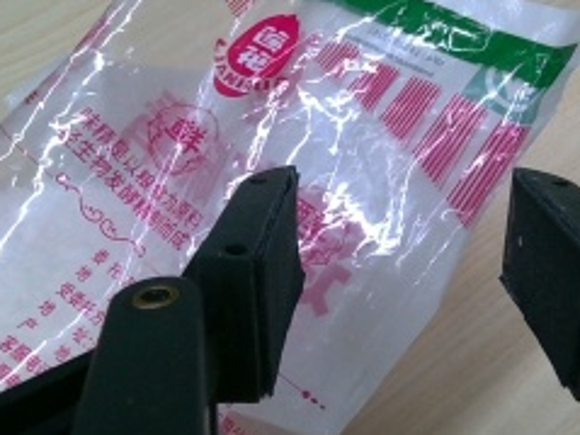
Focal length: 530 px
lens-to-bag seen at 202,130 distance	141 mm
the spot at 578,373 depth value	76 mm
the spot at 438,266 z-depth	114 mm
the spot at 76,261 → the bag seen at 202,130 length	44 mm
